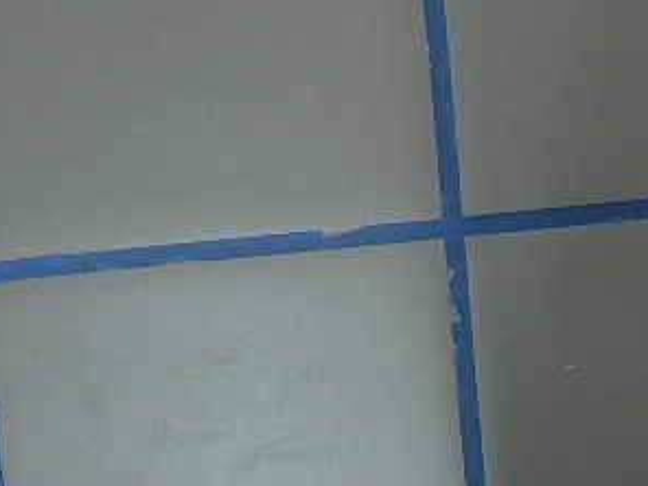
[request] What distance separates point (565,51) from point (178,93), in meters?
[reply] 0.186 m
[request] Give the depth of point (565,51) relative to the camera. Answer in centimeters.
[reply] 48.7 cm
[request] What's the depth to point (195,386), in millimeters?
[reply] 508 mm
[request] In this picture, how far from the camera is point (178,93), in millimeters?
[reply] 504 mm
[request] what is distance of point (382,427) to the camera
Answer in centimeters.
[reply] 50.0 cm
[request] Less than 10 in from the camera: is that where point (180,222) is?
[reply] no
